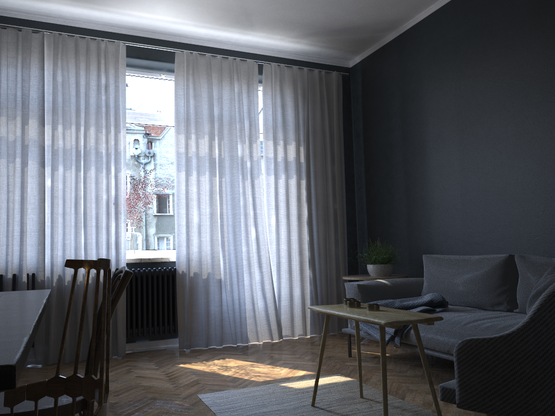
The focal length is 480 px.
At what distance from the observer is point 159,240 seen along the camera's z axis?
471cm

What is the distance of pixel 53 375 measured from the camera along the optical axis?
11.6ft

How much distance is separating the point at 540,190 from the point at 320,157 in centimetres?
223

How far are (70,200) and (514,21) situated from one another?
374 centimetres

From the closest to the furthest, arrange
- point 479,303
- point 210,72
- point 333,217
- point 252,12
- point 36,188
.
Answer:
point 479,303 < point 36,188 < point 252,12 < point 210,72 < point 333,217

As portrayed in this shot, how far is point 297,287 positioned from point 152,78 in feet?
8.40

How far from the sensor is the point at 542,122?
3.30 m

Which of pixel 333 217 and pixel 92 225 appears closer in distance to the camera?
pixel 92 225

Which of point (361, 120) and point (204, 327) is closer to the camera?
point (204, 327)

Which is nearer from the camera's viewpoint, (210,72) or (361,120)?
(210,72)

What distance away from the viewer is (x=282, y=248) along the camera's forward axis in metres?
4.75

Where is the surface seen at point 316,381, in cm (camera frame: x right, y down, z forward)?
(21, 90, 263)

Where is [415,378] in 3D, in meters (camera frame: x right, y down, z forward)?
(0.91, 1.07, 3.15)

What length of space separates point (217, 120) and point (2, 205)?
1993 millimetres

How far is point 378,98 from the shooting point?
16.5 ft

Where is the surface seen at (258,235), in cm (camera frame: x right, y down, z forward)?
(-19, 19, 464)

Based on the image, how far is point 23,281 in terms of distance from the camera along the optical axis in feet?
12.6

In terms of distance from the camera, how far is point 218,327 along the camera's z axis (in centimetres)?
441

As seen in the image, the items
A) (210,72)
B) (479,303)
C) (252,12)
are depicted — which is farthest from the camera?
(210,72)

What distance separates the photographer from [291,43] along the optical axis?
4966 mm

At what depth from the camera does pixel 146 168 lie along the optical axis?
471 centimetres

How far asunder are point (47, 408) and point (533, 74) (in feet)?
11.5

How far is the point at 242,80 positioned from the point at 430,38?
5.93ft
